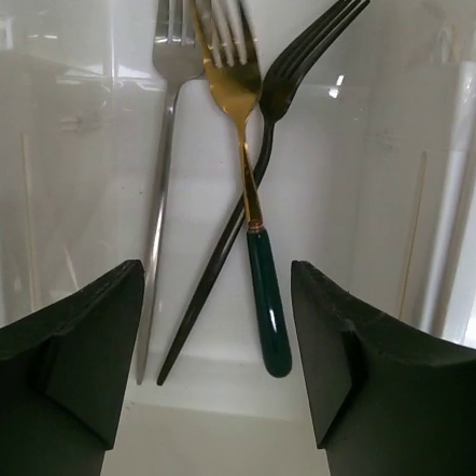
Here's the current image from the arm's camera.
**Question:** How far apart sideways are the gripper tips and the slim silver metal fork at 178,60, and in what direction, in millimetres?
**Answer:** From here, 18 mm to the left.

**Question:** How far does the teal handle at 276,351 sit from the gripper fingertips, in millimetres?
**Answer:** Roughly 90 mm.

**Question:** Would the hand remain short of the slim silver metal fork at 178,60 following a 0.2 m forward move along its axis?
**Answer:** No.

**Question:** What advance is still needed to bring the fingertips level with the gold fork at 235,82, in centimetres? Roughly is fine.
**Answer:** 9 cm from the fingertips.

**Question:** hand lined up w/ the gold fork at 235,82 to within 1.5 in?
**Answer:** Yes.

